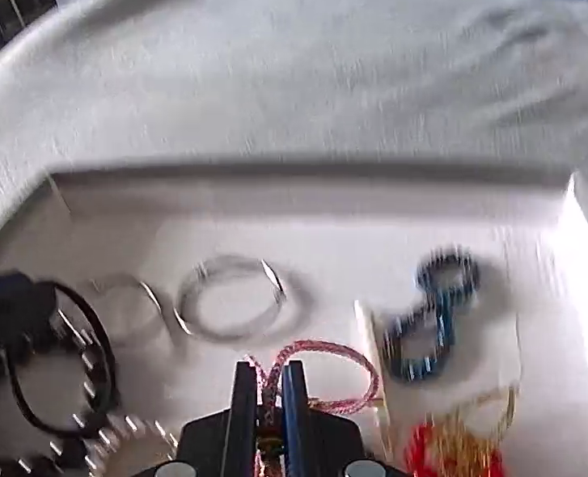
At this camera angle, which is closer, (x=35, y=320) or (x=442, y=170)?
(x=35, y=320)

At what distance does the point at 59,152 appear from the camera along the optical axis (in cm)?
35.8

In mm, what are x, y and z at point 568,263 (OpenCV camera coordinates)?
(128, 10, 207)

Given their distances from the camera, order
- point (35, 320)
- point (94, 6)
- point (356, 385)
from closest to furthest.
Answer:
1. point (35, 320)
2. point (356, 385)
3. point (94, 6)

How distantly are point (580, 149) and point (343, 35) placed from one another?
0.868 ft

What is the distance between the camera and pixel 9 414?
0.184 metres

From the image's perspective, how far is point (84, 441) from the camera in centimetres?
16.7

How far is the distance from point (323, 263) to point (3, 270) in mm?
168

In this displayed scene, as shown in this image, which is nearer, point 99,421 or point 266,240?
point 99,421

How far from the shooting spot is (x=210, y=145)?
1.103 feet

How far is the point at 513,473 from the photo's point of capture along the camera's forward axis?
14.7 centimetres

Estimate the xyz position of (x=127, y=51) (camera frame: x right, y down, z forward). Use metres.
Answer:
(-0.184, -0.213, 0.512)

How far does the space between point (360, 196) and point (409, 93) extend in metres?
0.161

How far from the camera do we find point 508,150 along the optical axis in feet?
0.982

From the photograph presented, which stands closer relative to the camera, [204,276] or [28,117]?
[204,276]

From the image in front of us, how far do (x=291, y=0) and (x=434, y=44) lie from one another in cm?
23.7

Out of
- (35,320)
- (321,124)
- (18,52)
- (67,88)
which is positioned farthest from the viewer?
(18,52)

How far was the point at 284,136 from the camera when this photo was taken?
1.101 ft

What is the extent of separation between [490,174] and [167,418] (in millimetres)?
178

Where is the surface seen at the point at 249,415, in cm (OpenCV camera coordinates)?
(-0.8, 3.4, 9.3)

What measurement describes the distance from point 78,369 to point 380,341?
13.1 cm

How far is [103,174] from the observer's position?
26.3 centimetres

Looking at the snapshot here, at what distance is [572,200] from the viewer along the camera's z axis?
0.208 m
